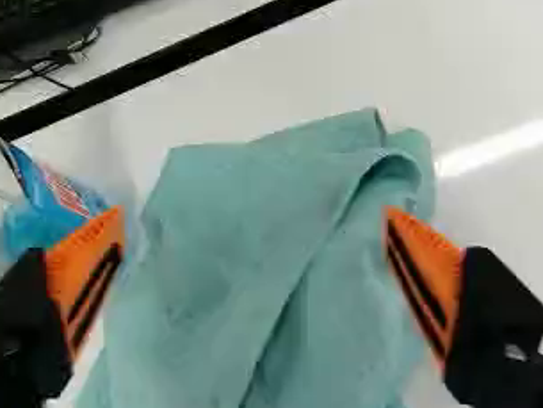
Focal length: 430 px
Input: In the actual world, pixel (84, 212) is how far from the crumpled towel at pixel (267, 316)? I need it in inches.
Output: 5.4 in
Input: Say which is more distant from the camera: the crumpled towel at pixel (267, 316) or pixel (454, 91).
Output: pixel (454, 91)
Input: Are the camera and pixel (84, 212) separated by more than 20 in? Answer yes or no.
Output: no
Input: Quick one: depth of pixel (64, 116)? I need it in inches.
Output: 15.0 in
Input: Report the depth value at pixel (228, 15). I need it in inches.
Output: 14.8 in
